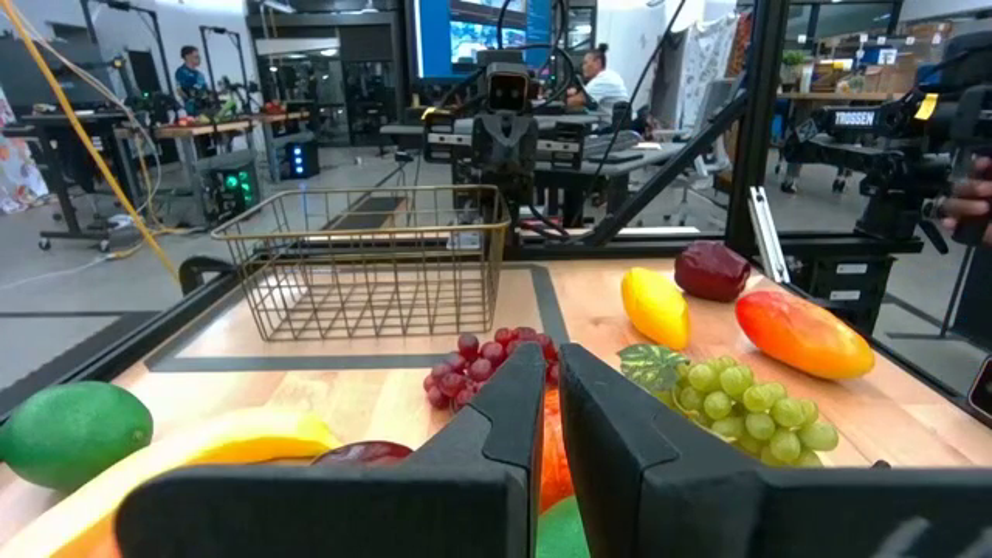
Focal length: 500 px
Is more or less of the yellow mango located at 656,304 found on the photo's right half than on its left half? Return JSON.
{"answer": "more"}
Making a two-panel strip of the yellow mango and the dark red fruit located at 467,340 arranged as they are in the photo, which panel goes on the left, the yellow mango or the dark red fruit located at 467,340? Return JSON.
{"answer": "the dark red fruit"}
